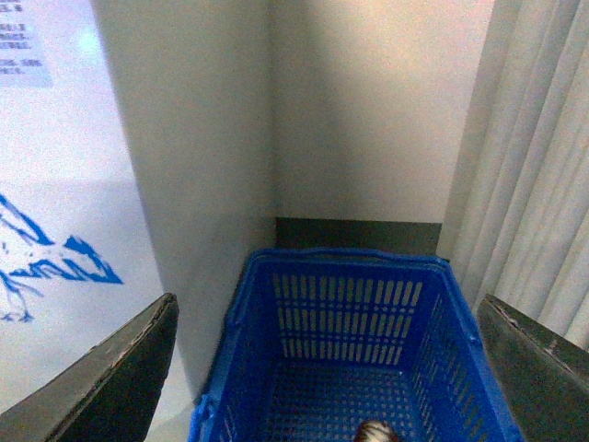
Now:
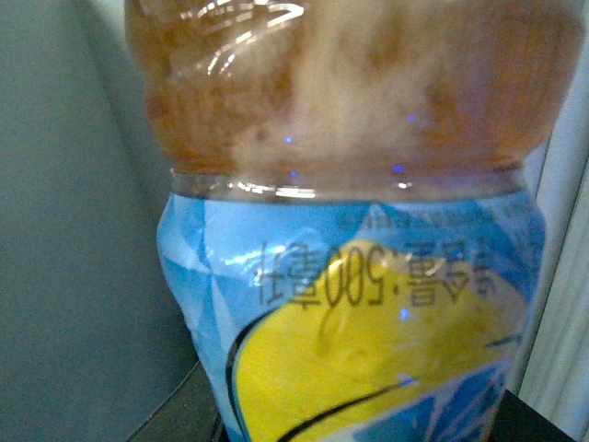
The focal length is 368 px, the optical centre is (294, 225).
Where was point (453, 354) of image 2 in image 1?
out of view
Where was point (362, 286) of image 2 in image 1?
out of view
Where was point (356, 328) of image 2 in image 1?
out of view
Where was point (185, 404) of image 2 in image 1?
on the gripper
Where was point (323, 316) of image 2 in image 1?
out of view
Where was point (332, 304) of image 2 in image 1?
out of view
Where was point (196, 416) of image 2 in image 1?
on the gripper
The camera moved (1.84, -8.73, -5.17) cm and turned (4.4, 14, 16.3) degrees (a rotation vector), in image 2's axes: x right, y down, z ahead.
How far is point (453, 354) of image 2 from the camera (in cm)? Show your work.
Same point in image 1: out of view, so can't triangulate
Depth ≈ 8.1 cm
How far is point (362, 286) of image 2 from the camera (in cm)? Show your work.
Same point in image 1: out of view, so can't triangulate
Depth ≈ 13.0 cm
